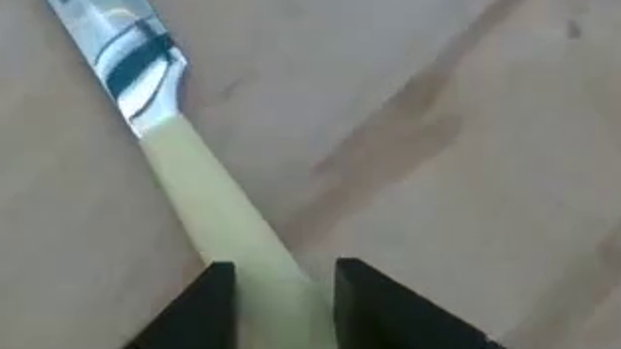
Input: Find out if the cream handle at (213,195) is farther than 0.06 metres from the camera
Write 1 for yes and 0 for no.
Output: 1
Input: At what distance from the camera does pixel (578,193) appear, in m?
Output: 0.120 metres
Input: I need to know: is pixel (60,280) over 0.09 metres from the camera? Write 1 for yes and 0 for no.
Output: 1
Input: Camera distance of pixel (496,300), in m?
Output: 0.116 metres
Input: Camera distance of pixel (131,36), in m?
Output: 0.111 metres
